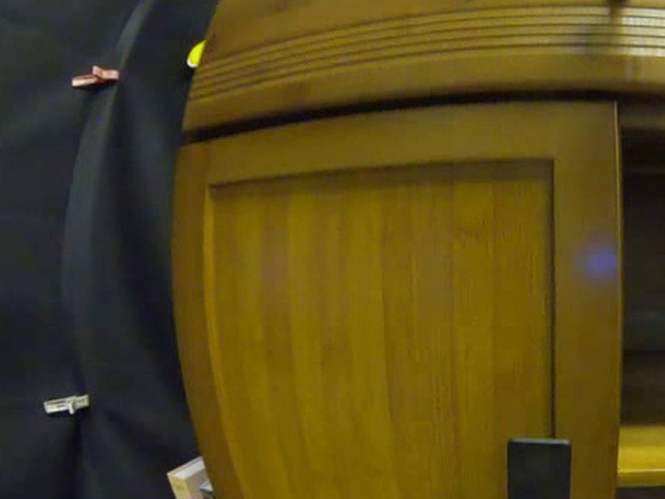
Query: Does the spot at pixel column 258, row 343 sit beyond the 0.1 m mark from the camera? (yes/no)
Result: Yes
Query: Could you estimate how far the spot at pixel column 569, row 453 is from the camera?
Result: I'd estimate 18.9 cm.
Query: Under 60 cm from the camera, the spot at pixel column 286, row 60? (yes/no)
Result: Yes
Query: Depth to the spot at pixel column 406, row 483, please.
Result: I'd estimate 26.3 cm.
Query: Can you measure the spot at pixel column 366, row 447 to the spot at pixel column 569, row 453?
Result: 12.9 cm
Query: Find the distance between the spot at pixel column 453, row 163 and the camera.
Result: Around 24.6 cm.
